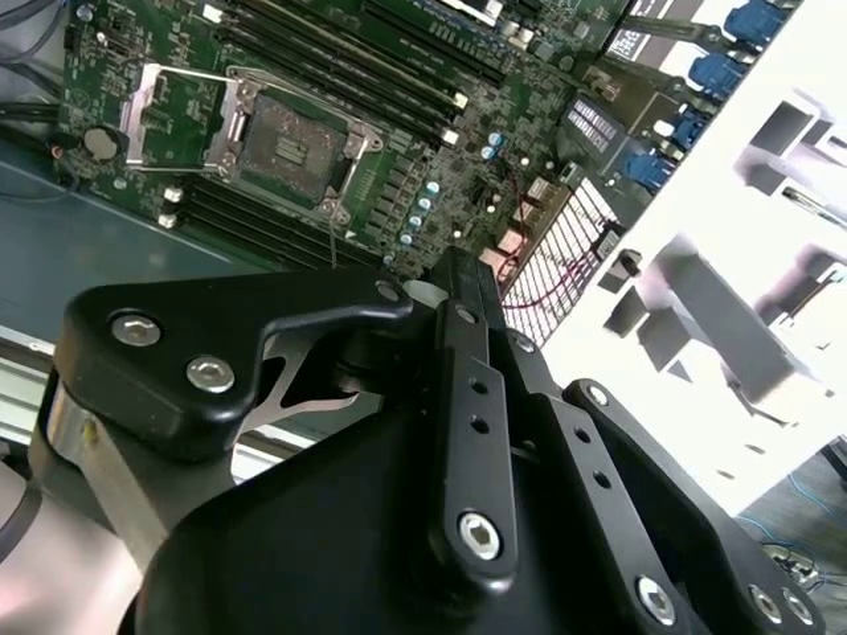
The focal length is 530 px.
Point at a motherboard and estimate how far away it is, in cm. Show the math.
Location: (289, 132)
Edge pixels: (66, 138), (555, 138)
Apparent size = 555 - 66 = 489 px
Physical size: about 31.6 cm
Depth = focal length * physical size / apparent size = 530 * 31.6 / 489 = 34.2 cm
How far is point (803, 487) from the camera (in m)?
1.665
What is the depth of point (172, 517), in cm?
6.3
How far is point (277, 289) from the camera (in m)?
0.097
